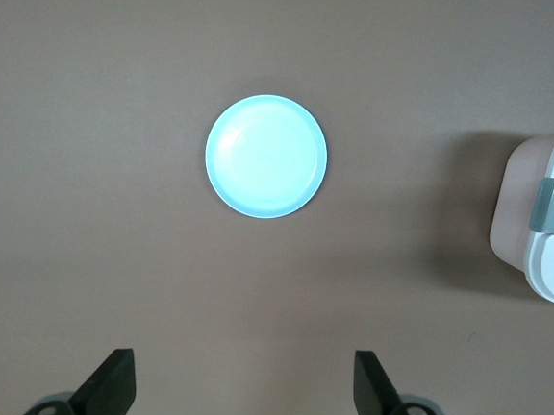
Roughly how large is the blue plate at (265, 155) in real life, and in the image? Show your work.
Actual size ~ 18.4 cm
Opposite edges: (266, 95), (266, 217)
Apparent size = 217 - 95 = 122 px
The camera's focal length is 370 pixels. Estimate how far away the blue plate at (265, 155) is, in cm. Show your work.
Distance from the camera = focal length * actual size / apparent size = 370 * 18.4 / 122 = 55.8 cm
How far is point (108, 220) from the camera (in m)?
0.609
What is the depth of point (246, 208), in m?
0.587
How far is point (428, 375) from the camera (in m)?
0.644
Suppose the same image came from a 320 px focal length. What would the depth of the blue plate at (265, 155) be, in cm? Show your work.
Distance from the camera = focal length * actual size / apparent size = 320 * 18.4 / 122 = 48.3 cm
